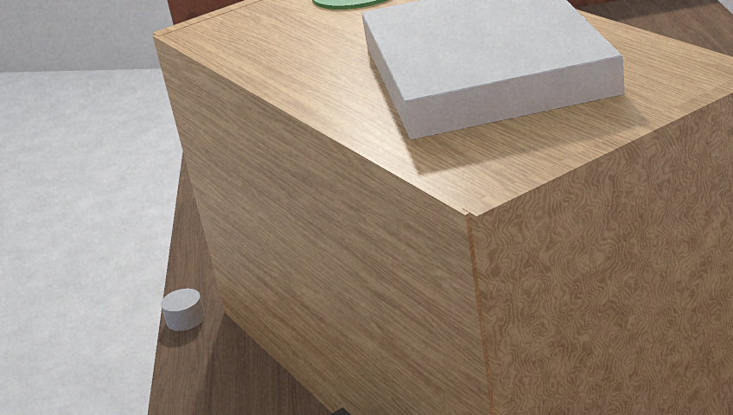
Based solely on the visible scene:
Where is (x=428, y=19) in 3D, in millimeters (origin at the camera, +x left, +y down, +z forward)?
(-51, -156, 949)

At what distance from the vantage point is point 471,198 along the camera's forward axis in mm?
743

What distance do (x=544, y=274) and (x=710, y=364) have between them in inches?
8.85

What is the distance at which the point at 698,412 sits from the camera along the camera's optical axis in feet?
3.054

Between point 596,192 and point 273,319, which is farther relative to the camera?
point 273,319

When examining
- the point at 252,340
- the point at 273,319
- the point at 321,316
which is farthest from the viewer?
the point at 252,340

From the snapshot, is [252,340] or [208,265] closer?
[252,340]

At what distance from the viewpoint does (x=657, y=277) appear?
841 mm

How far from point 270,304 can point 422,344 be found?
0.992 feet

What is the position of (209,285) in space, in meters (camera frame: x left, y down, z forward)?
(0.183, 0.091, 1.334)

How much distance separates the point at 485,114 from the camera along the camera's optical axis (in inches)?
32.66

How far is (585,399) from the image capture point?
845 mm

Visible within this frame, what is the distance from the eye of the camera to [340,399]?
1.065 m

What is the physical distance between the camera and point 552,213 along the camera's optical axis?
2.487 feet

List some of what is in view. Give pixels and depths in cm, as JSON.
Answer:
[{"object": "cylinder", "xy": [182, 309], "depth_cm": 124.9}]

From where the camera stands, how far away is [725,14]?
1.795 metres

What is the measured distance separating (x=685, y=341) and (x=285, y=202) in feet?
1.145

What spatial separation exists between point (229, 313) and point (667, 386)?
53.6 cm
